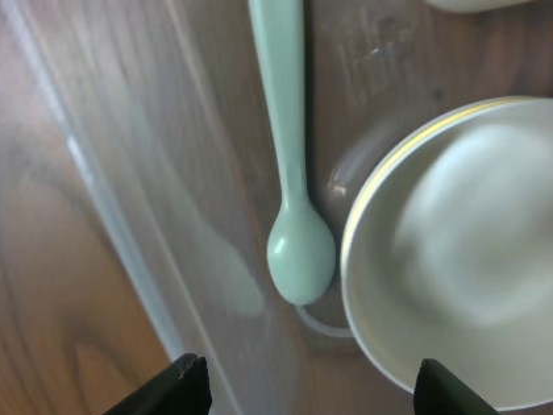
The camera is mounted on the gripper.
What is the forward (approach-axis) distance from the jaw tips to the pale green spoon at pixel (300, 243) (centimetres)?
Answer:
Along the gripper's pointing direction, the pale green spoon at pixel (300, 243) lies ahead of the fingertips by 11.4 cm.
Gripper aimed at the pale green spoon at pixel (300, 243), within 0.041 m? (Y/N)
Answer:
Y
